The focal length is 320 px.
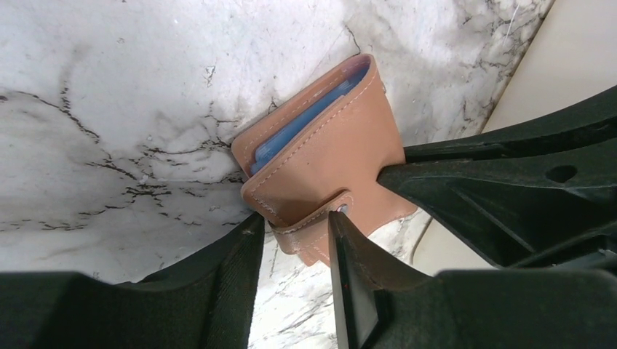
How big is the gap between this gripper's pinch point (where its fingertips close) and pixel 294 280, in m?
0.064

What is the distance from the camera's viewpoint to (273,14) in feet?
0.356

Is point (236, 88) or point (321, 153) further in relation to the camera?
point (321, 153)

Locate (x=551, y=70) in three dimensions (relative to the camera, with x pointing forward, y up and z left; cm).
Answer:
(22.4, 7.8, -17.2)

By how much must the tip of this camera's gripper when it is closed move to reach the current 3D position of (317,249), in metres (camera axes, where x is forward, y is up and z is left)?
(0.015, -0.019, -0.010)

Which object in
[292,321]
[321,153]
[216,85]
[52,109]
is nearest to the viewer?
[52,109]

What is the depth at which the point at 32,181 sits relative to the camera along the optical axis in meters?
0.089

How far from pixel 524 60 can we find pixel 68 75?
0.924 feet

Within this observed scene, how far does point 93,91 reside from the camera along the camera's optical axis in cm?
8.8

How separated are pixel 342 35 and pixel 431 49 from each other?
0.067m

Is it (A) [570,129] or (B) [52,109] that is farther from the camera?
(A) [570,129]

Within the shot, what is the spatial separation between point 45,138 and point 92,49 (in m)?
0.028

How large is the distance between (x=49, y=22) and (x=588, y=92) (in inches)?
11.08

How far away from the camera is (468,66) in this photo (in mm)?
201

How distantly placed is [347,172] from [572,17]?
0.684 feet

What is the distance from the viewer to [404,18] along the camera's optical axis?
0.147 meters

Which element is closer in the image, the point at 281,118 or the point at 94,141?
the point at 94,141

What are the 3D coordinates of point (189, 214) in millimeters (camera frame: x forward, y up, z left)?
(126, -15, 49)

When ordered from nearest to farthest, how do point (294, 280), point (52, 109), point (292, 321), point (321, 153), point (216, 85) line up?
1. point (52, 109)
2. point (216, 85)
3. point (321, 153)
4. point (294, 280)
5. point (292, 321)

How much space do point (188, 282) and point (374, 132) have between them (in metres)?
0.105

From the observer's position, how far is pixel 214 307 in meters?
0.070

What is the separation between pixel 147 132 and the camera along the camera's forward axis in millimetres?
102

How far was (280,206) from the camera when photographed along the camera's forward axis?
137mm

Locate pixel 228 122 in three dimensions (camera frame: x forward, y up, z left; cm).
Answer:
(11.8, 2.1, 3.1)

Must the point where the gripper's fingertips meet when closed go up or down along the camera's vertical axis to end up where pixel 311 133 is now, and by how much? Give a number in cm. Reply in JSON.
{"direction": "up", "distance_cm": 3.6}

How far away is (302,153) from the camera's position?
0.127 metres

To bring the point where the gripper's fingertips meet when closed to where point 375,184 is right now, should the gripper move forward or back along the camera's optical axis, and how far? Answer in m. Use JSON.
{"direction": "forward", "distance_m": 0.022}
